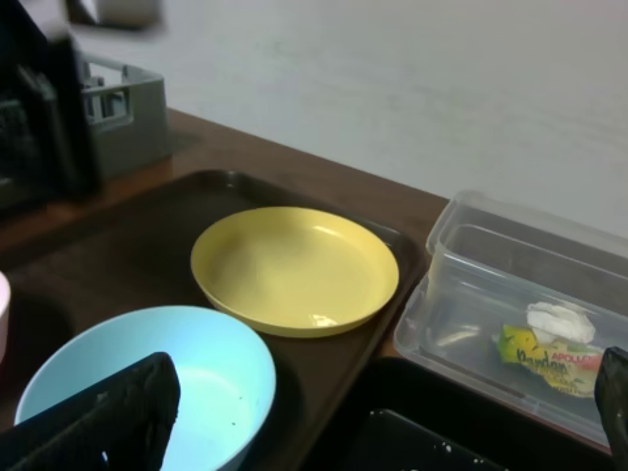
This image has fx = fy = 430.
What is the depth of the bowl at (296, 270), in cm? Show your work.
Physical span: about 18.2 cm
Opposite edges: (194, 272), (398, 272)
Apparent span = 398 - 194 = 204 px
Distance from the camera = focal length * physical span / apparent span = 430 * 18.2 / 204 = 38.4 cm
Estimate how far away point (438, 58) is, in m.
0.547
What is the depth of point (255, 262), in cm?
39.8
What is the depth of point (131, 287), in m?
0.343
